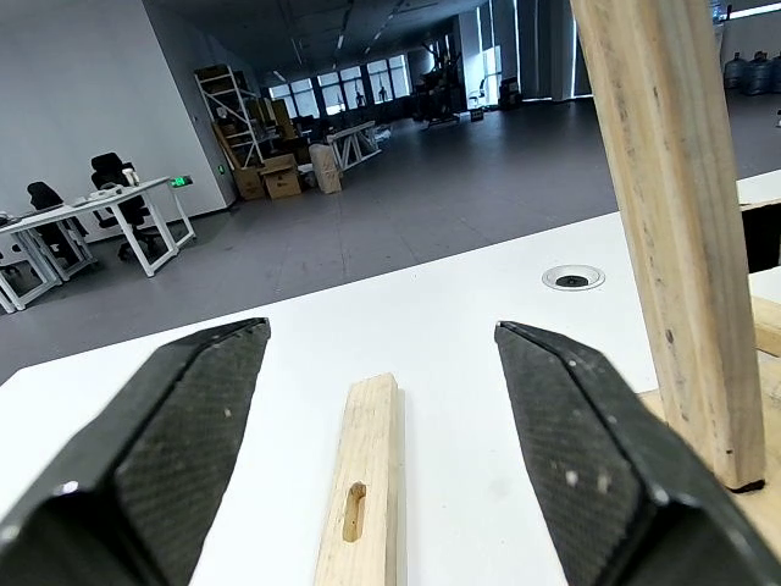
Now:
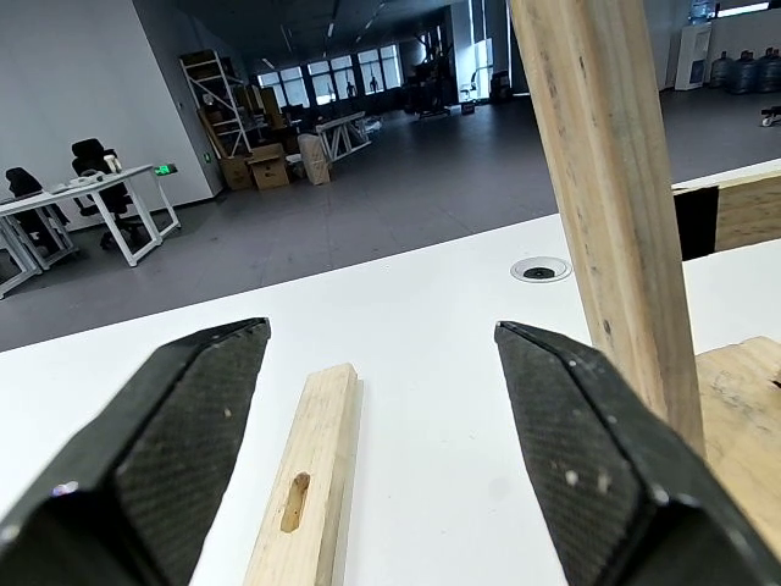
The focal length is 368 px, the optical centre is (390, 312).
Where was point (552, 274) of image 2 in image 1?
[585, 282]
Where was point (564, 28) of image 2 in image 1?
[639, 60]
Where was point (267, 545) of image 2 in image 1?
[332, 554]
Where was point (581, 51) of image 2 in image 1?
[655, 83]
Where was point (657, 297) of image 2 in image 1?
[724, 310]
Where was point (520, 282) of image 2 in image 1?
[552, 290]
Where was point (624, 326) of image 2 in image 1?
[688, 336]
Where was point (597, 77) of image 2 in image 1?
[671, 105]
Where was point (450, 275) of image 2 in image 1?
[480, 284]
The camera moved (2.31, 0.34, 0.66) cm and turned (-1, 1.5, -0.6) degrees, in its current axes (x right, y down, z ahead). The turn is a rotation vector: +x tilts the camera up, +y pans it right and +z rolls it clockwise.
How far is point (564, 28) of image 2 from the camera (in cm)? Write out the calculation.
Match in image 1: (639, 60)
Lens distortion: small
With the camera's turn undone = (639, 60) rotated by (1, -1.5, 0.6) degrees = (631, 58)
Disparity in x = 631 - 564 = 67 px
Pixels from centre = 631 - 390 = 241 px
Depth = (focal length * move right - pixels from centre * move ahead) / disparity = (368 * 2.31 - 241 * 0.66) / 67 = (850.08 - 159.06) / 67 = 691.02 / 67 = 10.3 cm
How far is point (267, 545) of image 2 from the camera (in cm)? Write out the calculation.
Match in image 1: (332, 554)
Lens distortion: small
With the camera's turn undone = (332, 554) rotated by (1, -1.5, 0.6) degrees = (320, 545)
Disparity in x = 320 - 267 = 53 px
Pixels from centre = 320 - 390 = -70 px
Depth = (focal length * move right - pixels from centre * move ahead) / disparity = (368 * 2.31 - (-70) * 0.66) / 53 = (850.08 - (-46.2)) / 53 = 896.28 / 53 = 16.9 cm
